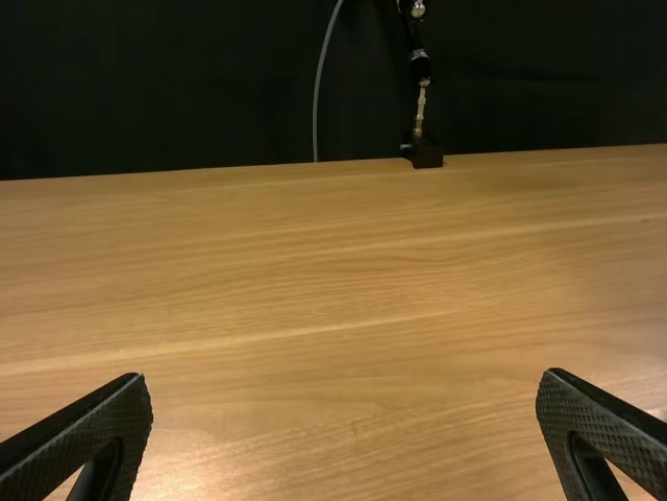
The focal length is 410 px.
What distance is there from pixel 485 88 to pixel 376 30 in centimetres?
22.5

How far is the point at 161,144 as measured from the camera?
24.58 inches

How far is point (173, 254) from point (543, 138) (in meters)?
0.70

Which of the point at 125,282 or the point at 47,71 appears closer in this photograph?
the point at 125,282

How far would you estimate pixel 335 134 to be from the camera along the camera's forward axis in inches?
26.47

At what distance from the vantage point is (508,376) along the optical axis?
281mm

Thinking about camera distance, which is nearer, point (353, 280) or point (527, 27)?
point (353, 280)

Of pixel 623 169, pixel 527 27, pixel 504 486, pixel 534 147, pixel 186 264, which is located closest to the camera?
pixel 504 486

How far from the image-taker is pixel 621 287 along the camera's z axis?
1.209 ft

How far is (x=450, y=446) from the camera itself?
0.774 feet

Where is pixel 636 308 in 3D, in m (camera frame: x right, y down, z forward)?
(0.256, 0.051, 0.345)

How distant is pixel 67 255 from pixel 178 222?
110 millimetres

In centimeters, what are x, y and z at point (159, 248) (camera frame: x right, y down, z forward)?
(-17.6, 0.1, 40.4)

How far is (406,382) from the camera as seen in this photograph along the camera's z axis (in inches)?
10.80

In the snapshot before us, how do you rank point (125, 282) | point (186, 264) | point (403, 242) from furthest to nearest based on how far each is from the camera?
point (403, 242)
point (186, 264)
point (125, 282)

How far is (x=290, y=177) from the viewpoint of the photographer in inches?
21.93

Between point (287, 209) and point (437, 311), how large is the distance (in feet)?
0.74

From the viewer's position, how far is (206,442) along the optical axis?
235 mm

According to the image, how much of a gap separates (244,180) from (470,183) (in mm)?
308

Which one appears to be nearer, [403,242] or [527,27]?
[403,242]

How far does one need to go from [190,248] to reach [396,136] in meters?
0.42

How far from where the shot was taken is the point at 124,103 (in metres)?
0.58

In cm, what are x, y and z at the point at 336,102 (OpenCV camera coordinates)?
(-0.1, -23.2, 64.9)
